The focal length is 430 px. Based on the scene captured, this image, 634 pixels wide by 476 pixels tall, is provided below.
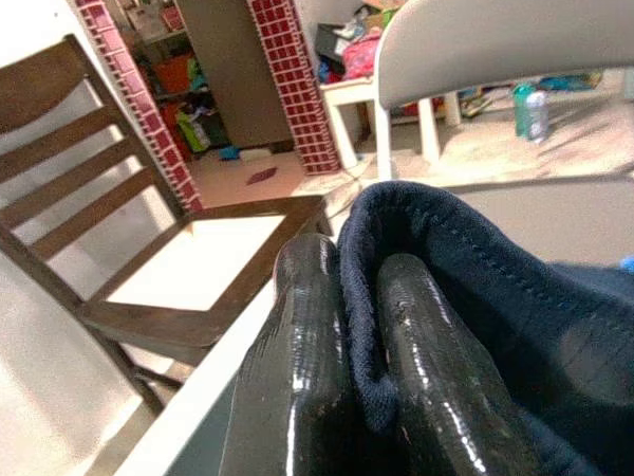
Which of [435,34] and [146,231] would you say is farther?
[146,231]

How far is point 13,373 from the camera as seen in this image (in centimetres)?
85.0

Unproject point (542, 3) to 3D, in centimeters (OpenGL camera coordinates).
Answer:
(34.2, 35.5, -63.0)

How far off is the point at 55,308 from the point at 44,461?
1.034ft

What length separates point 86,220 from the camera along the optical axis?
899 millimetres

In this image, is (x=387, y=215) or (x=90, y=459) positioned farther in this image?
(x=90, y=459)

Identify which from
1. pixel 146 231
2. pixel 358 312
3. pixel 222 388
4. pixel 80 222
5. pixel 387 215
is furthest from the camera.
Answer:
pixel 146 231

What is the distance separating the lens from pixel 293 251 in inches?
3.32

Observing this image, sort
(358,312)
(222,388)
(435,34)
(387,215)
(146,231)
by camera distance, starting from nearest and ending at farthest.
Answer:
1. (358,312)
2. (387,215)
3. (222,388)
4. (435,34)
5. (146,231)

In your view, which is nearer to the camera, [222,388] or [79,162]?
[222,388]

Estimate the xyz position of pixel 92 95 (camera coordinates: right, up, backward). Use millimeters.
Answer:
(-524, 332, -987)

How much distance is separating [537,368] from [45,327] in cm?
103.1

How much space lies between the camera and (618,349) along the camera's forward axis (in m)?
0.097

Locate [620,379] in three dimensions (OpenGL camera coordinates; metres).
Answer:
(0.071, -0.033, -0.098)

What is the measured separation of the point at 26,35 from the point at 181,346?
0.763 metres

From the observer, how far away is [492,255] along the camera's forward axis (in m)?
0.096

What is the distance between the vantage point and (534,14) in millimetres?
636

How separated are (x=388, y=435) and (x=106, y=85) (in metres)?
1.098

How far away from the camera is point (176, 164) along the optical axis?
1.185 meters

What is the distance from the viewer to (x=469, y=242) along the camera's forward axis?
0.096 m

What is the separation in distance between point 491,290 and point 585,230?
613mm

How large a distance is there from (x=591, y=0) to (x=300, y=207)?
1.951 ft

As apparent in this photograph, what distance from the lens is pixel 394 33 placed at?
2.402 ft
